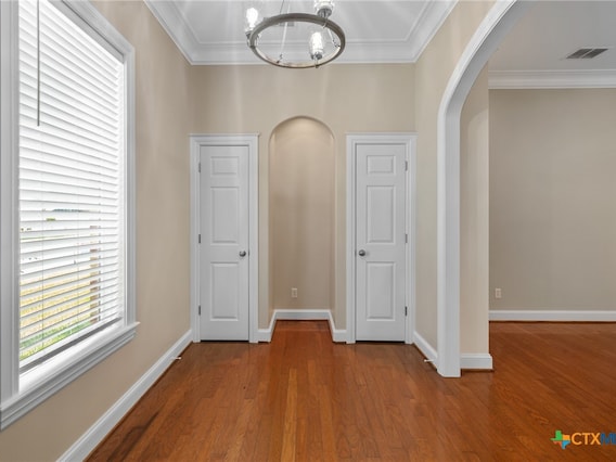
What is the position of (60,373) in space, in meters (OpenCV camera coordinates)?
(-1.18, 0.68, 1.62)

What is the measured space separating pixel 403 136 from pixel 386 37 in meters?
0.98

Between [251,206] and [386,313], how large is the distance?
6.05ft

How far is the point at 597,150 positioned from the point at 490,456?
4.30 m

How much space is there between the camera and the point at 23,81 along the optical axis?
1442mm

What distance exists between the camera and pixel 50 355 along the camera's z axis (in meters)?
1.62

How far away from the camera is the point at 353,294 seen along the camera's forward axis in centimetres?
372

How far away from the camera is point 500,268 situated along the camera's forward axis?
14.8ft

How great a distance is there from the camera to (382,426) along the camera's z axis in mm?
2196

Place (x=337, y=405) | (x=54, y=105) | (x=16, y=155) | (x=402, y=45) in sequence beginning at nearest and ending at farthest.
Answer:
(x=16, y=155), (x=54, y=105), (x=337, y=405), (x=402, y=45)

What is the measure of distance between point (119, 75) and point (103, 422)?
2156 mm

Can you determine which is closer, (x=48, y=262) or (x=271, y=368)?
(x=48, y=262)

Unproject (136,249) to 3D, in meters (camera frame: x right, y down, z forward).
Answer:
(-1.22, 0.13, 2.42)

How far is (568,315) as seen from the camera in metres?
4.52

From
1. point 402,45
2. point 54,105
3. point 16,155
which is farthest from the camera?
point 402,45

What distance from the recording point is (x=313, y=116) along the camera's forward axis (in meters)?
3.70

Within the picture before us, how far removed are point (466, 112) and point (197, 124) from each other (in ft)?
8.59

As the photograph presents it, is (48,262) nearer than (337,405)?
Yes

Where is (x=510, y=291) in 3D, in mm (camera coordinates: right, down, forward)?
(2574, 768, 4524)

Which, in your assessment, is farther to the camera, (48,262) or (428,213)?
(428,213)

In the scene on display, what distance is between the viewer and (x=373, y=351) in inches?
137

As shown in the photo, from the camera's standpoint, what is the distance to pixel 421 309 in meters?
3.53

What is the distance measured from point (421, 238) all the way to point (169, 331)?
8.39 ft
